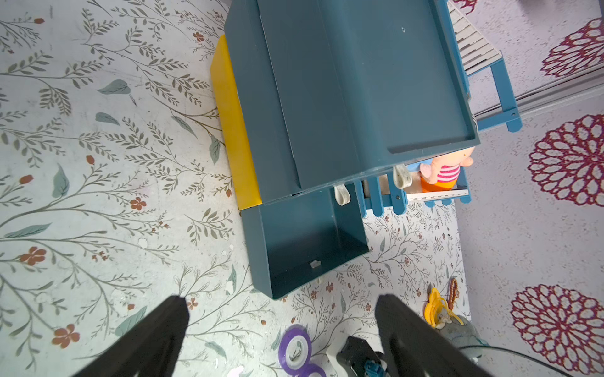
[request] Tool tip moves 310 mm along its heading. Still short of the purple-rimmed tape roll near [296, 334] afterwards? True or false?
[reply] false
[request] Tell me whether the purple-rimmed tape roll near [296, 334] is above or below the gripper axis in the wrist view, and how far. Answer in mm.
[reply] 236 mm down in the tool frame.
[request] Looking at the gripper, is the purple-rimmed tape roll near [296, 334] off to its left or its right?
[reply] Right, that's it.
